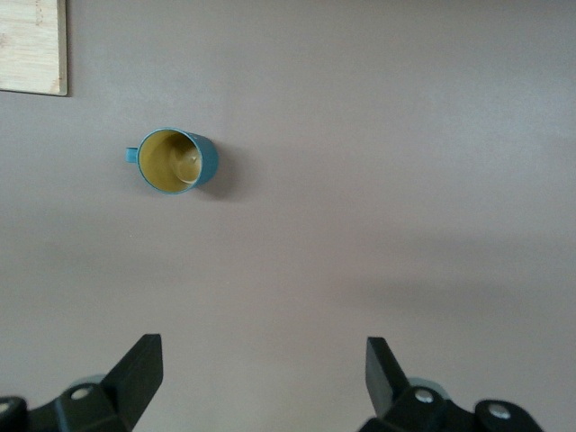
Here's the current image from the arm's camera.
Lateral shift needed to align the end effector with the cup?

The sideways correction needed to align the end effector with the cup is 0.155 m left.

